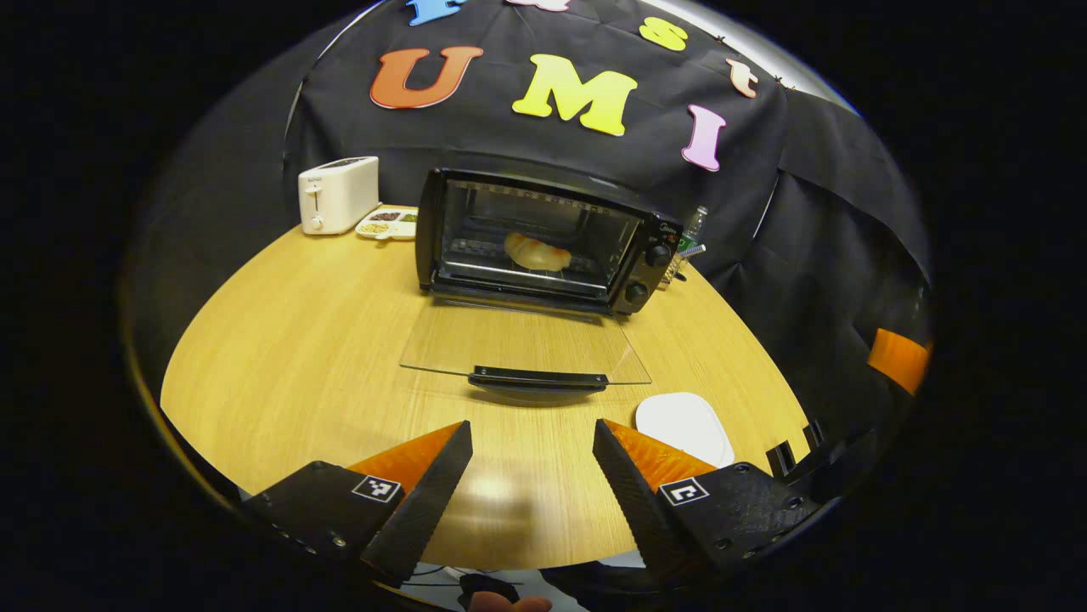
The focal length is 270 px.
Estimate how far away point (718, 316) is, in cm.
51.0
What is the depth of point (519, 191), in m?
0.27
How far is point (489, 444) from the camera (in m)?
0.21
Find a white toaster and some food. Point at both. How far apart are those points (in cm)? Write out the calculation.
White toaster: at (337, 185), depth ≈ 33.0 cm
Food: at (537, 256), depth ≈ 35.7 cm
Offset across the image ≈ 40.3 cm
Depth offset = 35.7 - 33.0 = 2.7 cm
Distance = √(offset across the image² + depth offset²) = √(40.3² + 2.7²) = 40.4 cm
